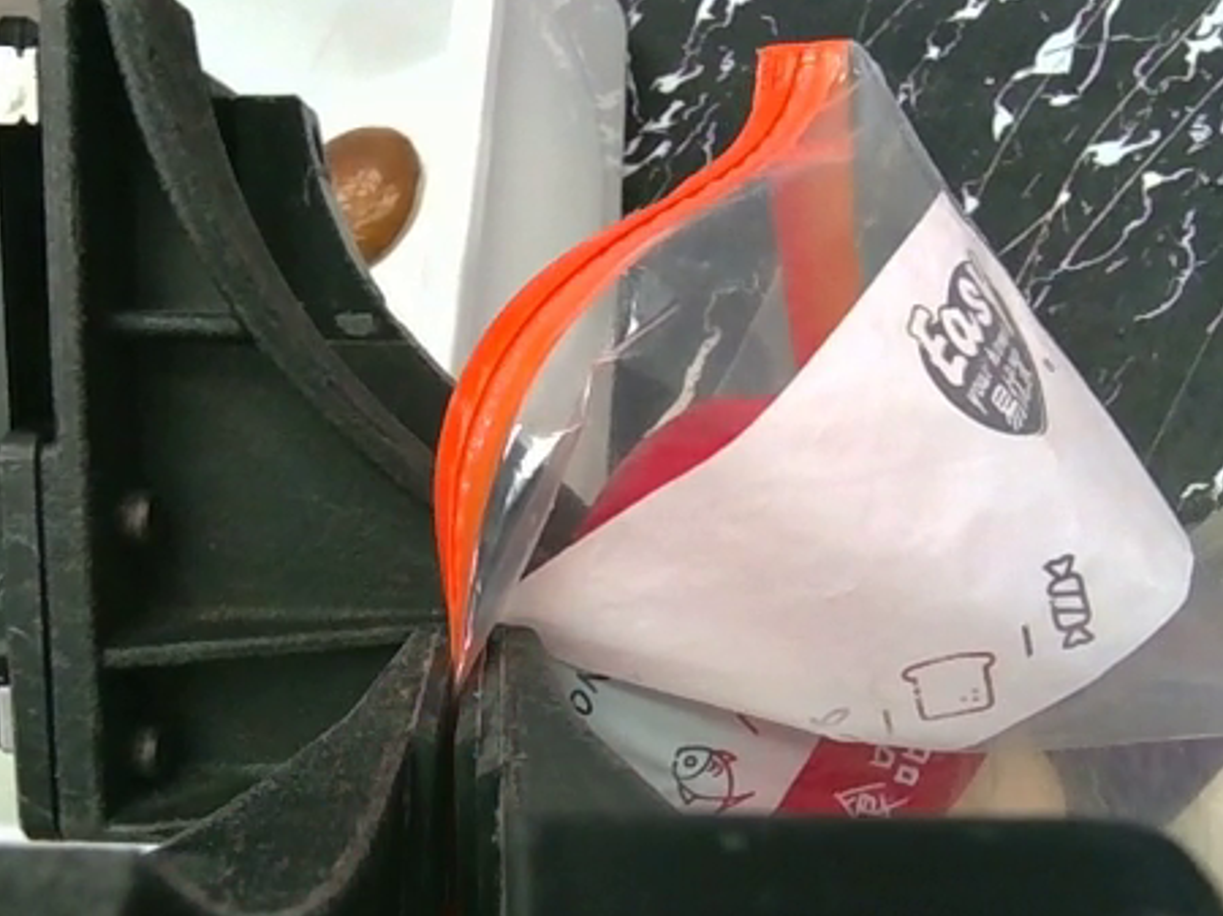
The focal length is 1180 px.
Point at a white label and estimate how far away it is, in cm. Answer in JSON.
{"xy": [914, 558], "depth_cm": 13.6}
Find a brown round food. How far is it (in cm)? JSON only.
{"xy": [370, 156], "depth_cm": 55.3}
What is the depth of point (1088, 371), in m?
0.37
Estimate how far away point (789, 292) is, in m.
0.14
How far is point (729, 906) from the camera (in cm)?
3.3
